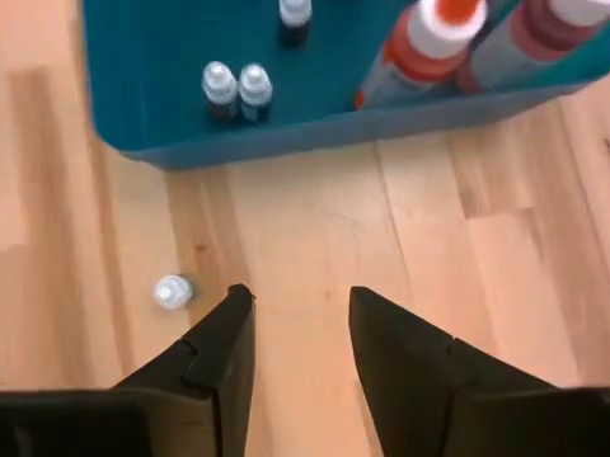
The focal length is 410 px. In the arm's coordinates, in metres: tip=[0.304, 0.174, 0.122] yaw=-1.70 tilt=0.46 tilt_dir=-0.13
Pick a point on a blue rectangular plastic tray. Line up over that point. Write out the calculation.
Blue rectangular plastic tray: pixel (155, 38)
Going straight down, the gripper lands at: (281, 287)
Error right in the image ≈ -0.080 m
Error up in the image ≈ 0.155 m
Image right, in the arm's axes = (cos(yaw), sin(yaw)) = (cos(-1.70), sin(-1.70)) = (-0.129, -0.992)
Image up, in the arm's axes = (-sin(yaw), cos(yaw)) = (0.992, -0.129)
Move = error right * image right + error up * image up = -0.080 * (-0.129, -0.992) + 0.155 * (0.992, -0.129) = (0.164, 0.059) m
Target = tip + move = (0.304, 0.174) + (0.164, 0.059) = (0.468, 0.233) m
Distance to move = sqrt(0.164^2 + 0.059^2) = 0.174 m
Lined up before the move (within 0.02 m)? 0.174 >= 0.02, so no
